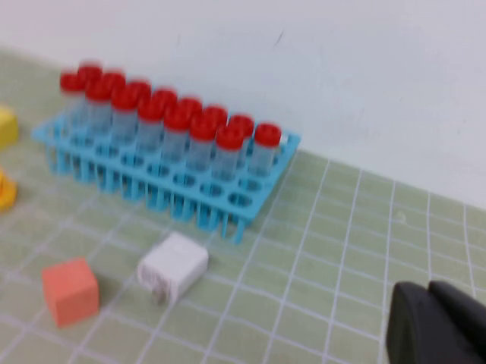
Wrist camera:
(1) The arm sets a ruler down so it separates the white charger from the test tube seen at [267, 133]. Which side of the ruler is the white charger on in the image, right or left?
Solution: Left.
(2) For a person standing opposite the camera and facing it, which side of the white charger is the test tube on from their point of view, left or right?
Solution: Left.
